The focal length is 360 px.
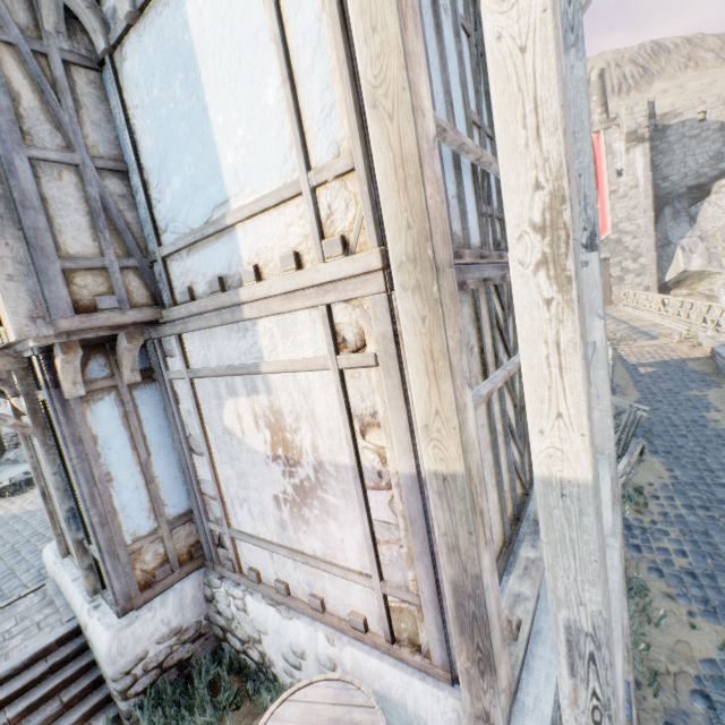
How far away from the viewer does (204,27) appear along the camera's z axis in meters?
2.58

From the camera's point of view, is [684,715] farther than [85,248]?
Yes

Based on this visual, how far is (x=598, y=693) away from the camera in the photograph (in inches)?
73.3

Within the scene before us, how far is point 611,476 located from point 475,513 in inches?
117

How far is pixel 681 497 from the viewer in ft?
26.2

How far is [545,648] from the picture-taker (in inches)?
109

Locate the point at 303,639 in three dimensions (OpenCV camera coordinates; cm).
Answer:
(-55, 256, 335)

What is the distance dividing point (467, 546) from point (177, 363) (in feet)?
10.8

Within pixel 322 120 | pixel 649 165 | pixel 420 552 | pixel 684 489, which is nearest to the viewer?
pixel 322 120

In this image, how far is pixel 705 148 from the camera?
28.3 metres

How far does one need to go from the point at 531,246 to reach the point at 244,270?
2.11m

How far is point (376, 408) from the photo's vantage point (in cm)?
249

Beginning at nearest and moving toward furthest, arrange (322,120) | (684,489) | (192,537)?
(322,120) < (192,537) < (684,489)

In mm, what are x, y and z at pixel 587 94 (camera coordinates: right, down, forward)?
(2137, -2546, 3445)

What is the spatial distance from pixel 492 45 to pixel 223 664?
5537mm

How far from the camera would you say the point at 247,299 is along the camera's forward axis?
2910 millimetres

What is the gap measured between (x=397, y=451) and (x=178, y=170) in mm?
2960

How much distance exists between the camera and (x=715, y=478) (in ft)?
27.0

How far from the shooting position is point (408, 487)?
8.03 ft

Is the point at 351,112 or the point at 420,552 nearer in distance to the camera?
the point at 351,112

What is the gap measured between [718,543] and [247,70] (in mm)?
10255

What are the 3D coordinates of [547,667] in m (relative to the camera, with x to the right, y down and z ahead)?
(1.34, 2.21, 2.62)

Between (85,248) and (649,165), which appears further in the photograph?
(649,165)
